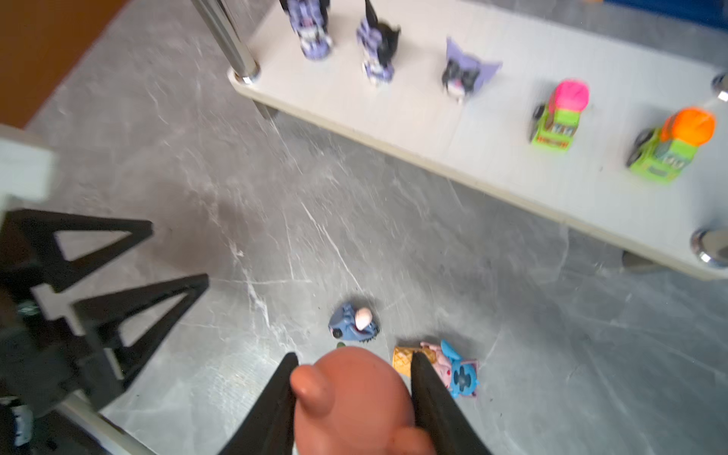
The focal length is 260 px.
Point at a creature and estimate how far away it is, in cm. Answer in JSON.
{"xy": [377, 36], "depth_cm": 22.5}
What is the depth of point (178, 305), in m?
0.190
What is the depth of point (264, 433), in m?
0.061
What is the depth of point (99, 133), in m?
0.367
